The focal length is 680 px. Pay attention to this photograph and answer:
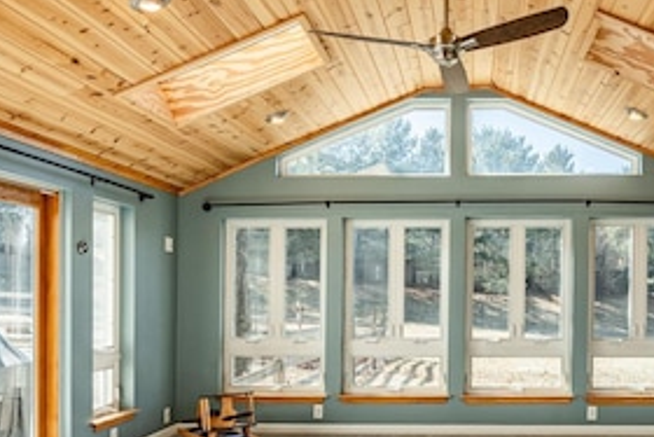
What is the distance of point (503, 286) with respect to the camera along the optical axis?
6.39 m

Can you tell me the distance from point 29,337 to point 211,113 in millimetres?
2008

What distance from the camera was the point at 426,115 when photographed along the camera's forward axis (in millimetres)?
6747

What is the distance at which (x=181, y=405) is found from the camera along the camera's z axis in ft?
22.3

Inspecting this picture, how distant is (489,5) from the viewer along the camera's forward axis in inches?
172

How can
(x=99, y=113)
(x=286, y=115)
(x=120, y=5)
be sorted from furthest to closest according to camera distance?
(x=286, y=115) > (x=99, y=113) > (x=120, y=5)

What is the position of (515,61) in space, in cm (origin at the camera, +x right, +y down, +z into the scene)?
(152, -125, 546)

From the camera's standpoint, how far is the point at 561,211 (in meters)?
6.26

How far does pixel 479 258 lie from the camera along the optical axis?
21.2 feet

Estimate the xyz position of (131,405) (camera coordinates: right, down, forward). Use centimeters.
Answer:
(-161, 162, 612)

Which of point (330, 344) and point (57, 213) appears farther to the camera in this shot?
point (330, 344)

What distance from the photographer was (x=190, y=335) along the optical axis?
6.87 metres

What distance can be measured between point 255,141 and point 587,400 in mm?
3839

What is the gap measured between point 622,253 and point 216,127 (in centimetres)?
381

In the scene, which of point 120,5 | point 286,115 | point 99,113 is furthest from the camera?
point 286,115

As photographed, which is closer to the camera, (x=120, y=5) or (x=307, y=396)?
(x=120, y=5)

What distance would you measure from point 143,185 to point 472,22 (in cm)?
327

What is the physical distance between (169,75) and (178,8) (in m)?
0.81

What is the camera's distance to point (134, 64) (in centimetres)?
432

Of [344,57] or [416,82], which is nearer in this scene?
[344,57]

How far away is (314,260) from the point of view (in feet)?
22.3

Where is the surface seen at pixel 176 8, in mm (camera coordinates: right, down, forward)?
(-712, -1038, 3865)

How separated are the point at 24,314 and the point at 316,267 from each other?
2.55 metres
